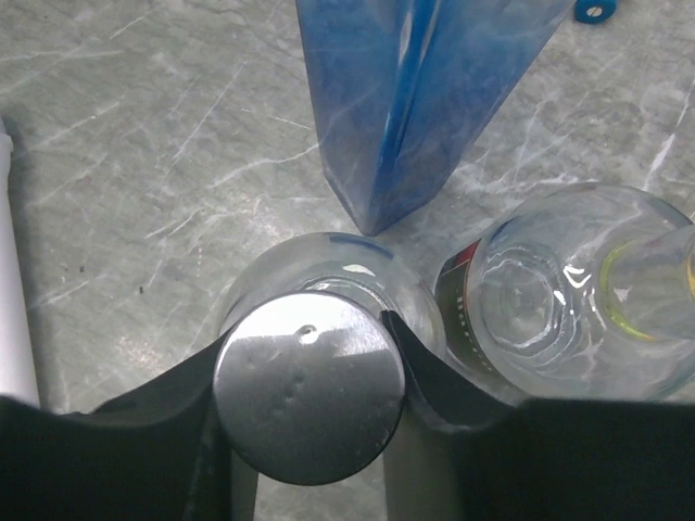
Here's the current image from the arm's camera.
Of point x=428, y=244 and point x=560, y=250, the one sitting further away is point x=428, y=244.
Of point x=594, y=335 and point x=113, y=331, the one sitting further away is point x=113, y=331.
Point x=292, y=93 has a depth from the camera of 13 in.
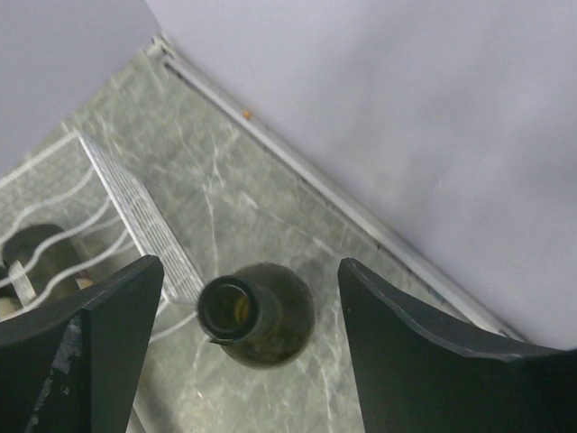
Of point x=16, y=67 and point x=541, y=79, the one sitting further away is point x=16, y=67.
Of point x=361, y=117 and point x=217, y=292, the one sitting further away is point x=361, y=117.
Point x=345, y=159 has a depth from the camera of 17 in.
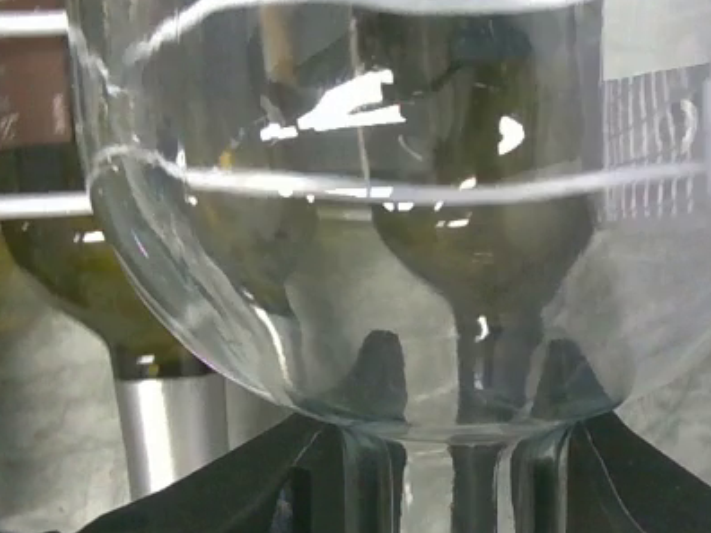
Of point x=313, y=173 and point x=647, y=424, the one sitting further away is point x=647, y=424.
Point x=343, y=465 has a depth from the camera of 4 in.
